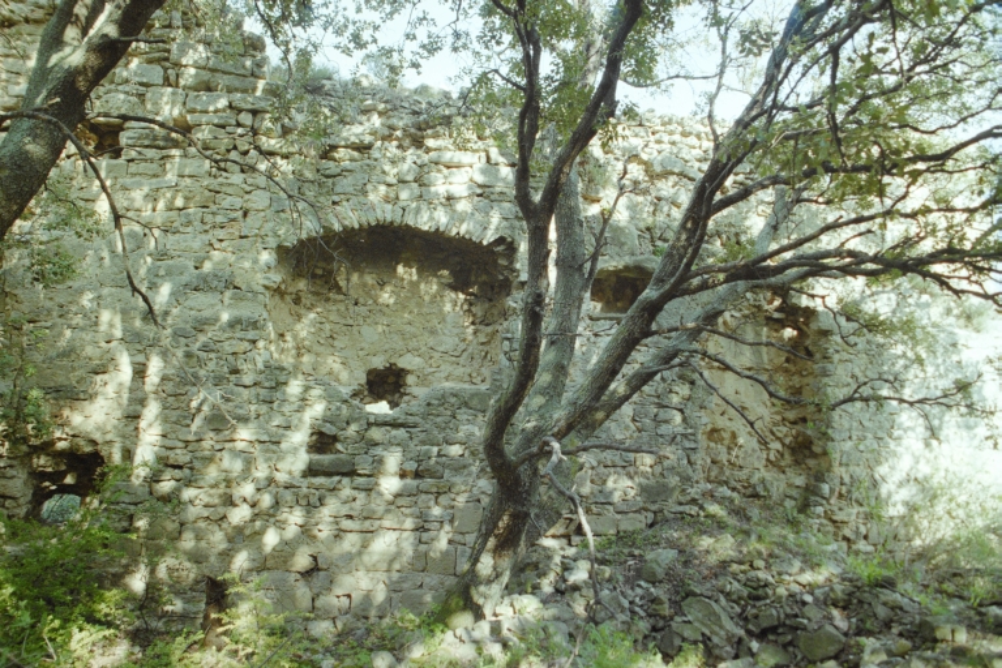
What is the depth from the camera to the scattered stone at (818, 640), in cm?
450.8
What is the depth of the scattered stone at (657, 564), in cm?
551.2
